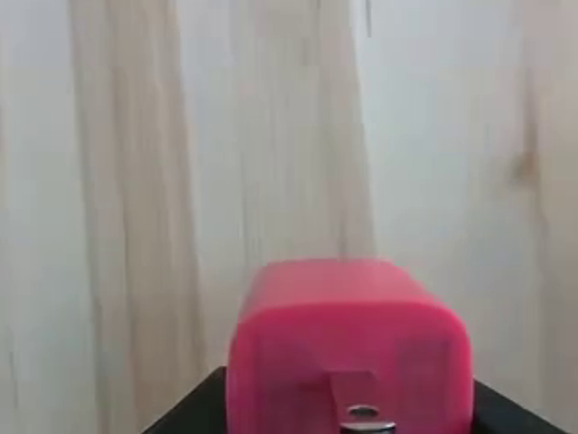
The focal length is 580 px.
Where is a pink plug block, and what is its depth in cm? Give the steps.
Location: (352, 358)
Edge pixels: (227, 396), (471, 396)
Apparent size = 471 - 227 = 244 px
Physical size ≈ 3.4 cm
Distance = focal length * physical size / apparent size = 580 * 3.4 / 244 = 8.1 cm
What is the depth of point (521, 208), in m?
0.152
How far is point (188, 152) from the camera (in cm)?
14.5
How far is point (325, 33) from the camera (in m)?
0.149
